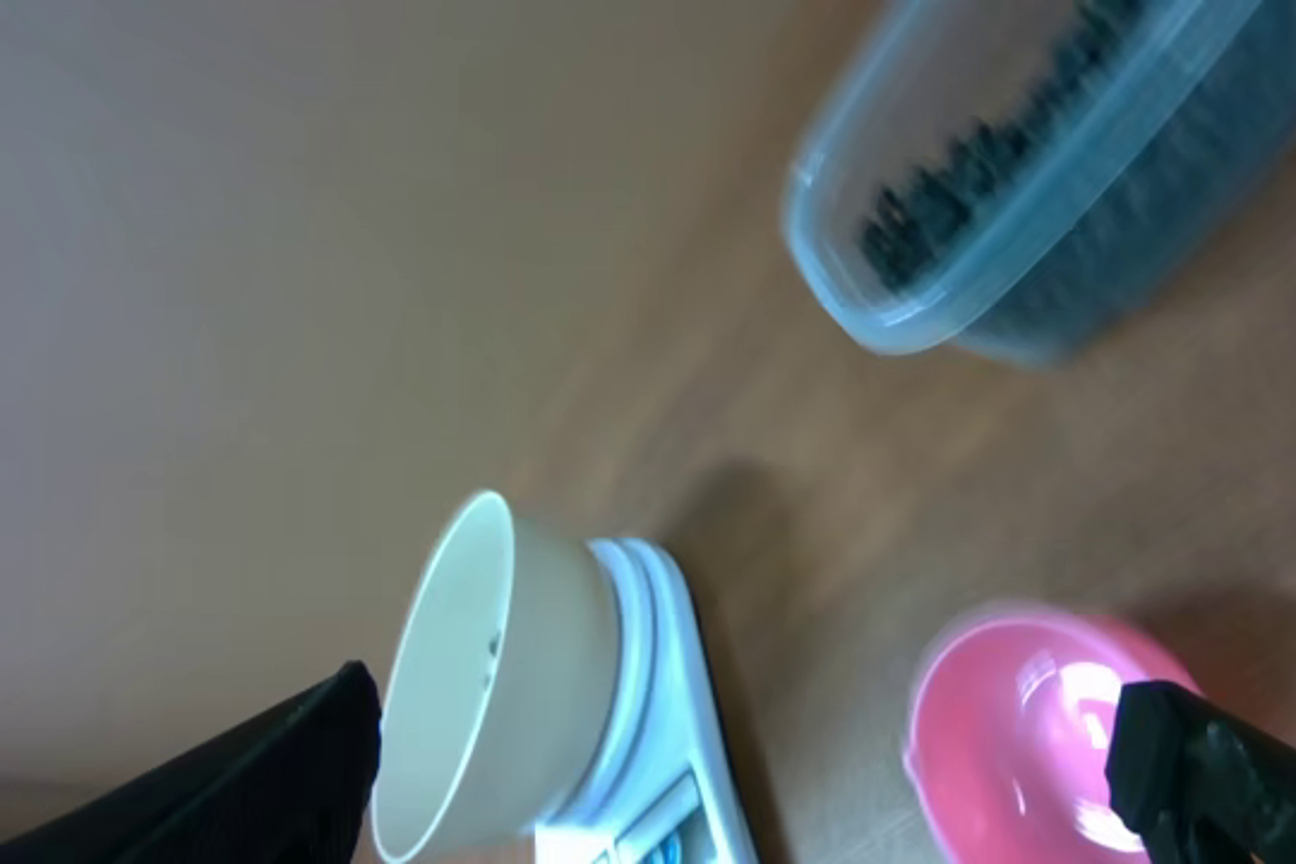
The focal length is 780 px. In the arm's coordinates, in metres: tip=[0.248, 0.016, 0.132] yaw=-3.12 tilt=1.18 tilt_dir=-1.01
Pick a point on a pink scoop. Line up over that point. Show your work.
Pink scoop: at (1030, 670)
Spot straight below the gripper: (1263, 777)
Gap right in the image ≈ -0.043 m
Gap up in the image ≈ 0.028 m
Image right, in the arm's axes = (cos(yaw), sin(yaw)) = (cos(-3.12), sin(-3.12)) = (-1.000, -0.022)
Image up, in the arm's axes = (-sin(yaw), cos(yaw)) = (0.022, -1.000)
Move = gap right × image right + gap up × image up = -0.043 × (-1.000, -0.022) + 0.028 × (0.022, -1.000) = (0.044, -0.027) m
Target = tip + move = (0.248, 0.016) + (0.044, -0.027) = (0.292, -0.011) m
Length of the move = √(0.044² + (-0.027)²) = 0.052 m
Lined up before moving (within 0.02 m)? 0.052 ≥ 0.02, so no
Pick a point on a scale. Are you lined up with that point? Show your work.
Scale: at (656, 793)
Spot straight below the gripper: (1263, 777)
Gap right in the image ≈ -0.224 m
Gap up in the image ≈ 0.005 m, after correcting for the viewing angle (in raw pixels, the point is below the landing spot)
Image right, in the arm's axes = (cos(yaw), sin(yaw)) = (cos(-3.12), sin(-3.12)) = (-1.000, -0.022)
Image up, in the arm's axes = (-sin(yaw), cos(yaw)) = (0.022, -1.000)
Move = gap right × image right + gap up × image up = -0.224 × (-1.000, -0.022) + 0.005 × (0.022, -1.000) = (0.224, 0.000) m
Target = tip + move = (0.248, 0.016) + (0.224, 0.000) = (0.472, 0.016) m
Length of the move = √(0.224² + 0.000²) = 0.224 m
Lined up (within 0.02 m)? 0.224 ≥ 0.02, so no
